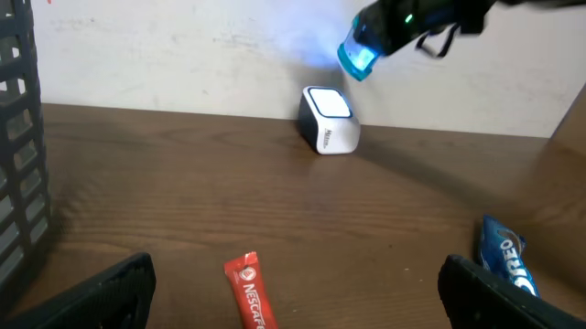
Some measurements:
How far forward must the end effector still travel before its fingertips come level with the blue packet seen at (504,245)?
approx. 0.185 meters
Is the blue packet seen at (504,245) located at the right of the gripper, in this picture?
yes
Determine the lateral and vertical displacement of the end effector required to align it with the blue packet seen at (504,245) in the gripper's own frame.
0.233 meters right, 0.152 meters down
